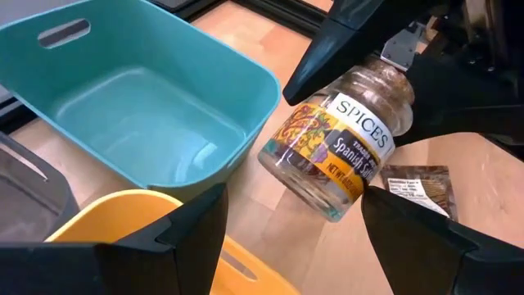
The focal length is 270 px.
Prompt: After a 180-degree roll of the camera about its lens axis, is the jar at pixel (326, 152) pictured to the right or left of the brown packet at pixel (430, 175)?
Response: Right.

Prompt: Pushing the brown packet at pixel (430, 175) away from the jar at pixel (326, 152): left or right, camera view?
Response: Right.

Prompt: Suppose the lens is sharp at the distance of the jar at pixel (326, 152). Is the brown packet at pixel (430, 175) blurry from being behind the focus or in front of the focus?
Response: Behind the focus.

